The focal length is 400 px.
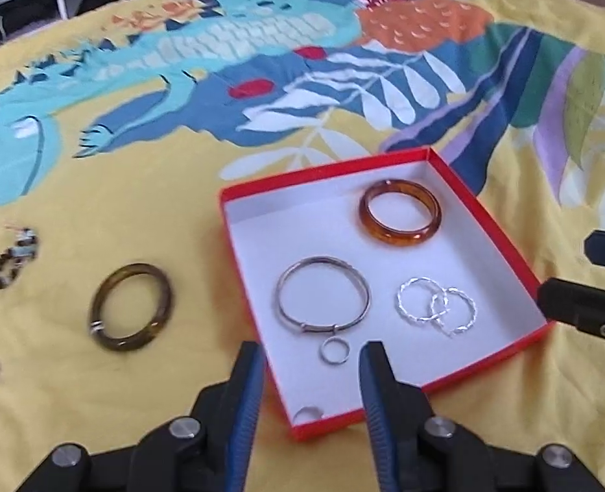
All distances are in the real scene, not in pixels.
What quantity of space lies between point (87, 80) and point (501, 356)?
2.349ft

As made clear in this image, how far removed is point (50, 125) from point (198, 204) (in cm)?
33.3

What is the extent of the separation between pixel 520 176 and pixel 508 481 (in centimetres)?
38.0

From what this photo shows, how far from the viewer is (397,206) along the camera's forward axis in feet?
1.186

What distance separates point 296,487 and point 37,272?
0.965 feet

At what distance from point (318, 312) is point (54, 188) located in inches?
13.09

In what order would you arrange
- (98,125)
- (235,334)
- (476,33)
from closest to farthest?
(235,334) < (98,125) < (476,33)

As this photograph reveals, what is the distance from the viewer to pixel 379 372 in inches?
4.02

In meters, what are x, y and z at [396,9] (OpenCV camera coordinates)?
(0.172, -0.440, 0.633)

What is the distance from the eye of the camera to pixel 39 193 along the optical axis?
15.12 inches

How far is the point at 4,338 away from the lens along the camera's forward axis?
269 millimetres

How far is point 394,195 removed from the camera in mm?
370

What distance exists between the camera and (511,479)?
0.063m

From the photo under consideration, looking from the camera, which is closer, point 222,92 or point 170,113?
point 170,113

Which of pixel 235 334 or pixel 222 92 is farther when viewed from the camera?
pixel 222 92

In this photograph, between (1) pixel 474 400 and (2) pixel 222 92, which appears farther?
(2) pixel 222 92

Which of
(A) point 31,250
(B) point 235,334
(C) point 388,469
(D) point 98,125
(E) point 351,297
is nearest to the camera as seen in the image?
(C) point 388,469

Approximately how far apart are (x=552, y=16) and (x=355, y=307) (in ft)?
1.852

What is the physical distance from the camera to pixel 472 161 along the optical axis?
0.397m

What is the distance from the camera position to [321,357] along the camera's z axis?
267 millimetres

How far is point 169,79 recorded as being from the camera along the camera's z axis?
1.766 ft

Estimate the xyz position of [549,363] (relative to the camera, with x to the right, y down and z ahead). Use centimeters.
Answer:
(18.3, 8.7, 24.5)

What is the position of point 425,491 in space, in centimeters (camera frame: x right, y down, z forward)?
(2.4, 4.7, 6.4)
